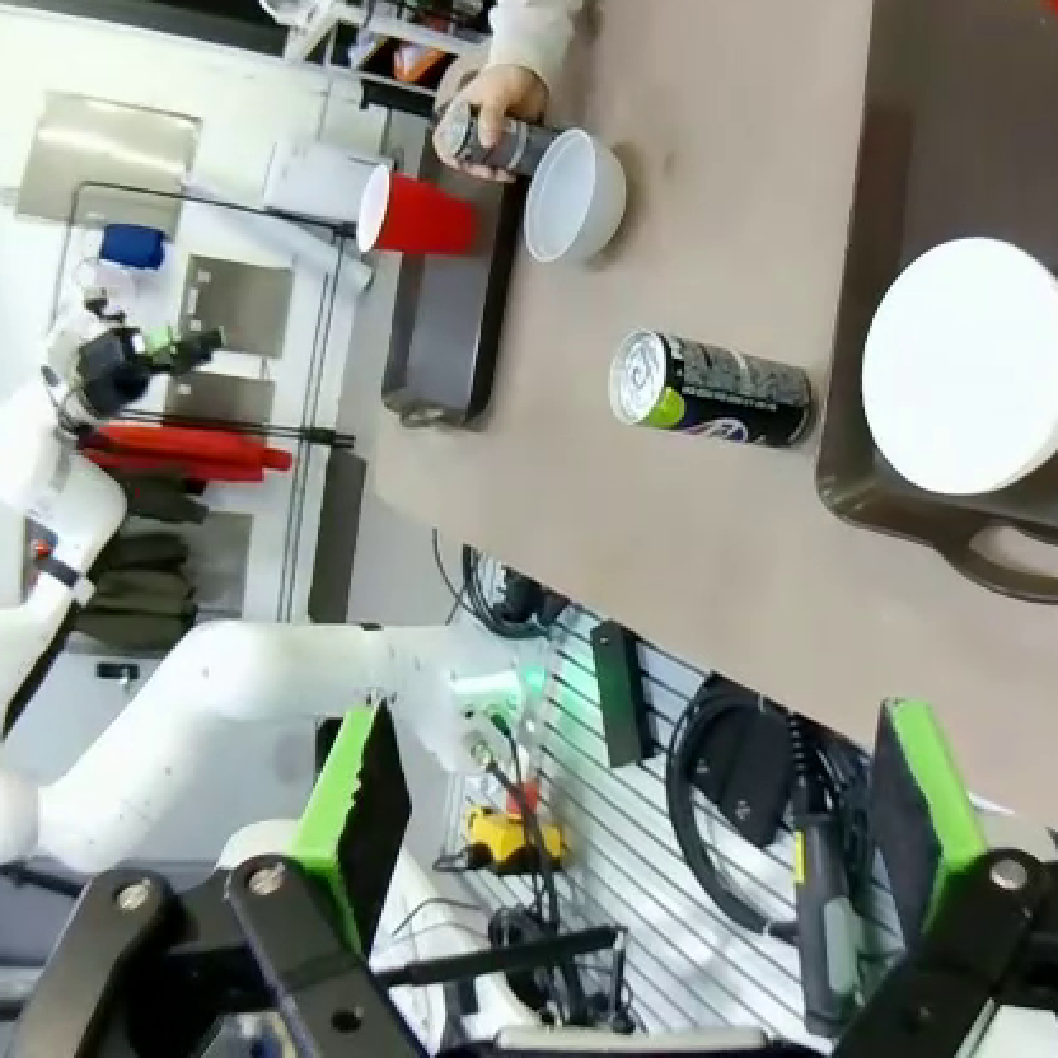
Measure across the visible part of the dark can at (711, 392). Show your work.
Actual span ≈ 4.9 cm
Edge pixels: (705, 436), (719, 348)
Span in pixels = √((719 − 705)² + (436 − 348)²) = 89 px
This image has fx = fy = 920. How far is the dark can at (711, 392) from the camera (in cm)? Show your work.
Depth = focal length × actual span ÷ span in pixels = 920 × 4.9 ÷ 89 = 50.7 cm
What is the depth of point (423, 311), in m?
1.11
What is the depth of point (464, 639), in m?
1.09
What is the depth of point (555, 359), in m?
0.81
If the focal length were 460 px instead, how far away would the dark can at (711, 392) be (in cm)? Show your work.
Depth = focal length × actual span ÷ span in pixels = 460 × 4.9 ÷ 89 = 25.3 cm
